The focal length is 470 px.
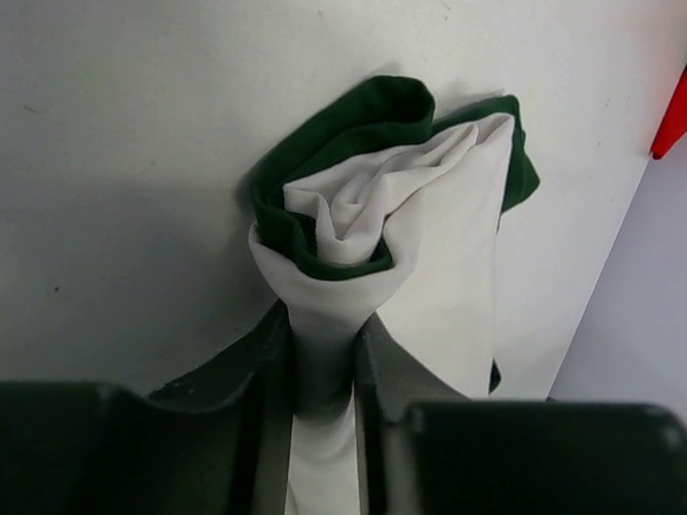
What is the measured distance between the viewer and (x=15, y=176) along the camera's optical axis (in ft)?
0.289

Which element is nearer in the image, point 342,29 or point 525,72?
point 342,29

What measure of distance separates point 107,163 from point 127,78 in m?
0.018

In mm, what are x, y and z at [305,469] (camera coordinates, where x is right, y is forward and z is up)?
(-12, 151, -69)

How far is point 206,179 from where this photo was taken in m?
0.119

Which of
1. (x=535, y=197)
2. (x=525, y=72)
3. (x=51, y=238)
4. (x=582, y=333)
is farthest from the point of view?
(x=582, y=333)

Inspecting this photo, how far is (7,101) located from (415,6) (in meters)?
0.123

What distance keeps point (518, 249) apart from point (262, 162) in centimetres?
24.5

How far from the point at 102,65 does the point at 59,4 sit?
0.012m

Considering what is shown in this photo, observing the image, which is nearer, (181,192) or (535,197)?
(181,192)

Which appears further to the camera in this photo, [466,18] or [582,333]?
[582,333]

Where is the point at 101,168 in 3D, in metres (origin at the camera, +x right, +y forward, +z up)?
(-0.052, 0.099, 0.019)

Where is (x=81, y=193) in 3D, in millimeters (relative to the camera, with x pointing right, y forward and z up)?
(-56, 98, 14)

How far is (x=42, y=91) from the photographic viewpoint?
86mm

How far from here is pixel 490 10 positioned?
7.38 inches

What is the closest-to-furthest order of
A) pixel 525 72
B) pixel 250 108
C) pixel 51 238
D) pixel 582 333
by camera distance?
pixel 51 238 < pixel 250 108 < pixel 525 72 < pixel 582 333

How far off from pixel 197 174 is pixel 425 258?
0.296 ft

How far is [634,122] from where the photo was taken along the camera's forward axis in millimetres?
447

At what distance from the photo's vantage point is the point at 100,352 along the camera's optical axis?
0.115 meters

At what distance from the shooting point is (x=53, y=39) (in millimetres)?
84

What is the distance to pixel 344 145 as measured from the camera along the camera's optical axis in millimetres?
146

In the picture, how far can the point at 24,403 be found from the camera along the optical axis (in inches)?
1.32

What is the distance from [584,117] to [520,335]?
0.646 ft
